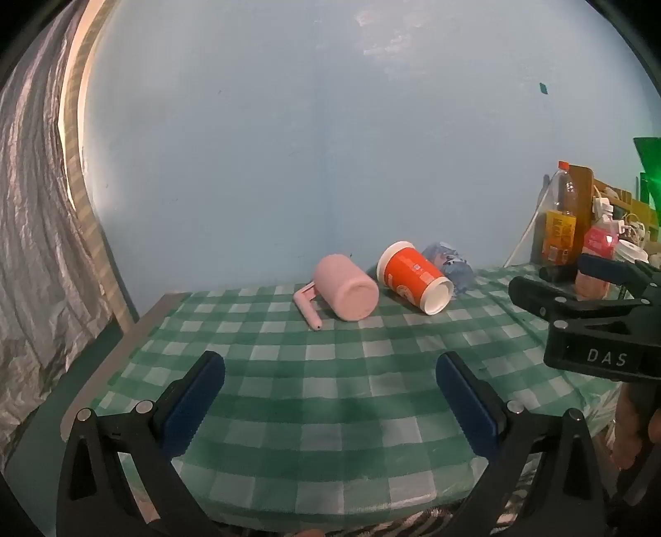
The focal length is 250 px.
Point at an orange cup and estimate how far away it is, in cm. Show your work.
Position in the image: (403, 269)
Endpoints: (403, 297), (427, 260)
Apparent size = √((427 − 403)² + (297 − 260)²) = 44 px
Actual size ≈ 6.9 cm
Distance = focal length × actual size / apparent size = 250 × 6.9 / 44 = 39.2 cm
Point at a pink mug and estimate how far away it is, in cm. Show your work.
Position in the image: (350, 291)
Endpoints: (310, 326), (361, 269)
Apparent size = √((361 − 310)² + (326 − 269)²) = 76 px
Actual size ≈ 10.7 cm
Distance = focal length × actual size / apparent size = 250 × 10.7 / 76 = 35.2 cm
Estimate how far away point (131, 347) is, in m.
0.307
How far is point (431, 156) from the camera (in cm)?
41.3
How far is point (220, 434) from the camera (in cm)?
19.2
